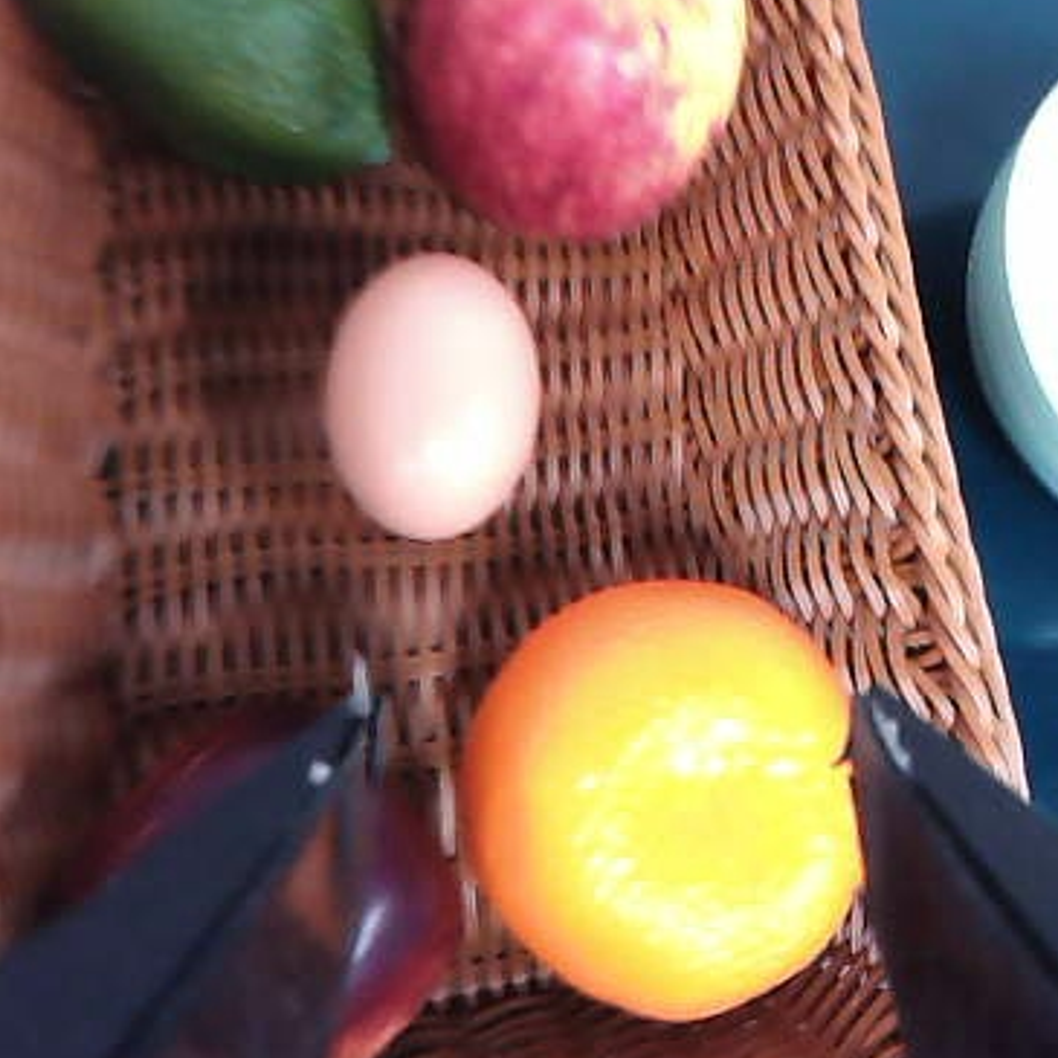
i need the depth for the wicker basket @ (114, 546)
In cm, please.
27
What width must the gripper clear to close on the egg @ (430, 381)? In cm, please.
4
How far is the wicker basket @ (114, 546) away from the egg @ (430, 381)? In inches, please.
3
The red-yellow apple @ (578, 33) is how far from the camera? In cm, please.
25
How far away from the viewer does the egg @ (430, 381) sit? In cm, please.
26
